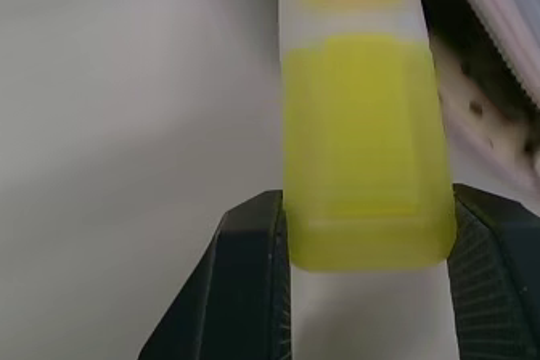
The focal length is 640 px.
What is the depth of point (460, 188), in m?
0.095
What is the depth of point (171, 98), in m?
0.161
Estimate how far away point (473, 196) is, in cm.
9.0
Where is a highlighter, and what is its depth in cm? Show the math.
Location: (349, 65)
Edges: (279, 36), (425, 26)
Apparent span = √((425 - 279)² + (36 - 26)²) = 146 px
True span ≈ 2.5 cm
Distance = focal length · true span / apparent span = 640 · 2.5 / 146 = 11.0 cm
